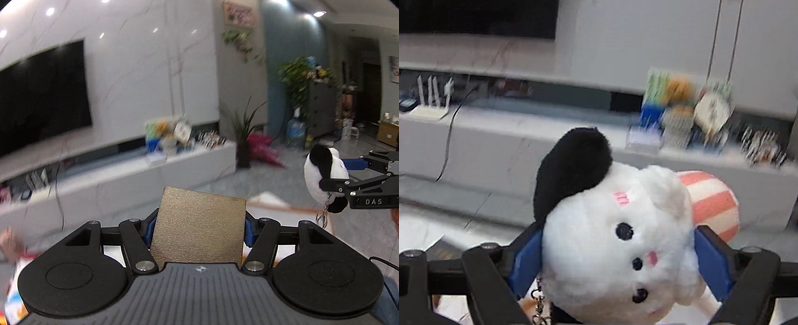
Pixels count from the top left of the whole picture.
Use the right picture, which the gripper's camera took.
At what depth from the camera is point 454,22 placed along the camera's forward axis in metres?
1.455

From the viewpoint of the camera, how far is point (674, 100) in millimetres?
1492

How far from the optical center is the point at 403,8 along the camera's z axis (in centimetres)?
144.2

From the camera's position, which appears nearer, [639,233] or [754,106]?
[639,233]

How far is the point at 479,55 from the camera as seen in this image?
1611mm

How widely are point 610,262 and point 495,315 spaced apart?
5.9cm

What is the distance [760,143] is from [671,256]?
153.0 centimetres

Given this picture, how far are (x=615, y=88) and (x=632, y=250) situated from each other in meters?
1.538

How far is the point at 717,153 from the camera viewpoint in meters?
1.500

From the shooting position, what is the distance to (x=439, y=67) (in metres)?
1.656

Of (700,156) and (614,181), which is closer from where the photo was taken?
(614,181)

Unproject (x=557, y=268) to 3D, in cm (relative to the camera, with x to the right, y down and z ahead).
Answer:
(-1.5, 3.8, 12.2)

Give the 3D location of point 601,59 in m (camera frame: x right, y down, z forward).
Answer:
(0.011, -0.463, 1.560)

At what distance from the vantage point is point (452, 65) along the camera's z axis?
1.646 metres

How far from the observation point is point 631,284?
11.9 centimetres

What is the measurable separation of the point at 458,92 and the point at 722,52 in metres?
1.288

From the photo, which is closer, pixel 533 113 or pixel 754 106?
pixel 754 106
